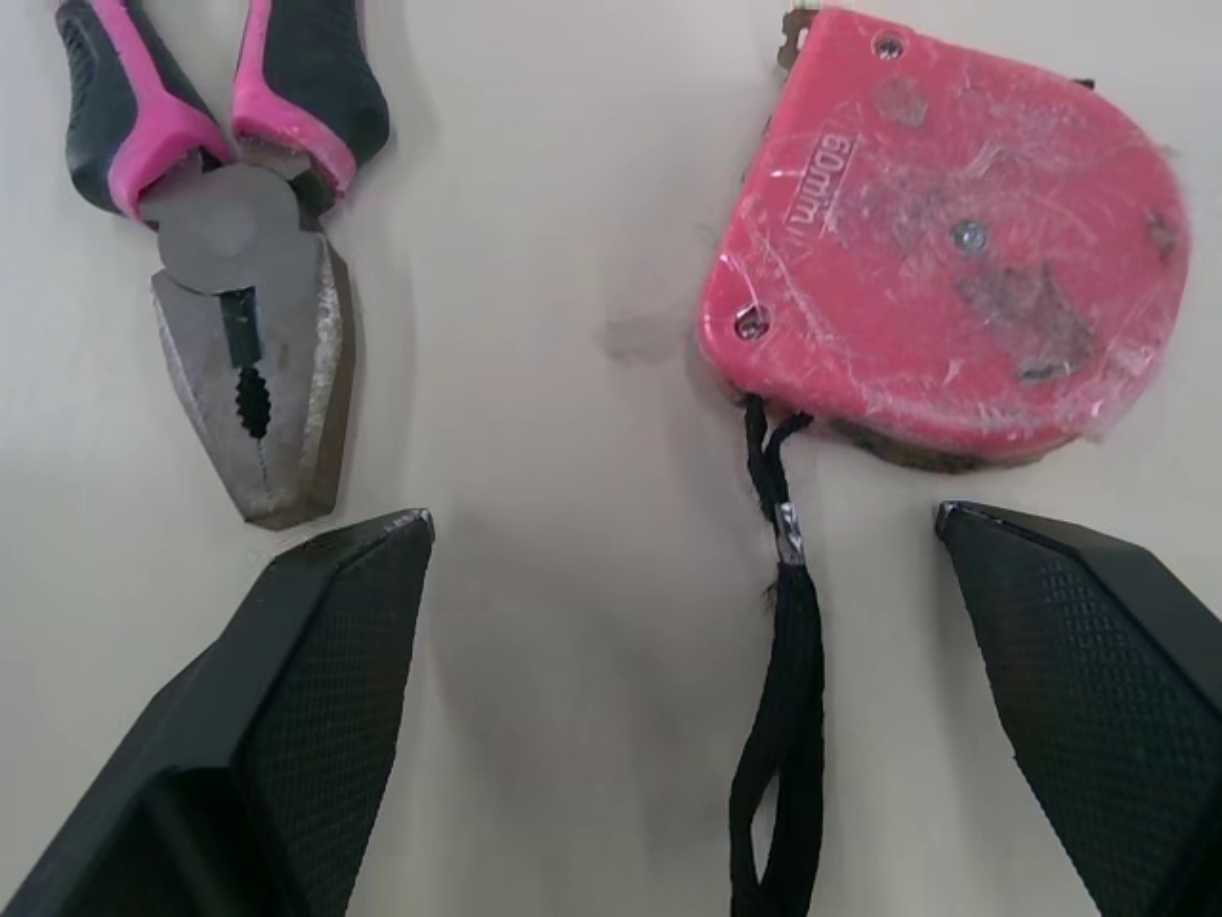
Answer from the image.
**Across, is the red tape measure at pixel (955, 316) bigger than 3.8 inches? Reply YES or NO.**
NO

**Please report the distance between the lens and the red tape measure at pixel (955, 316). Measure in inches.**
About 3.8 inches

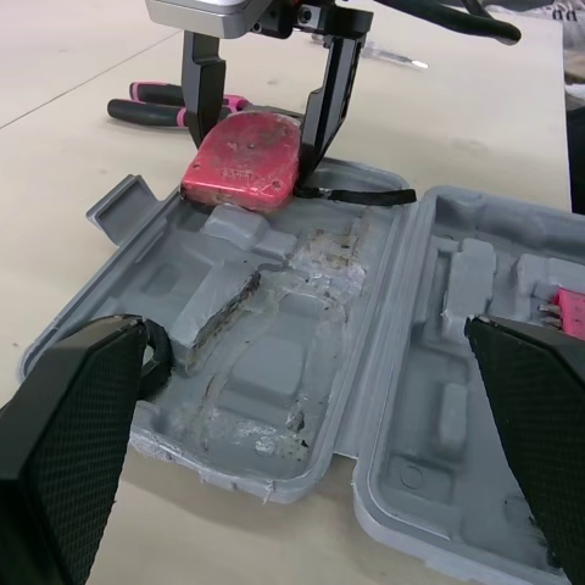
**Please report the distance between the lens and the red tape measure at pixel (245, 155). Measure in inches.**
About 10.3 inches

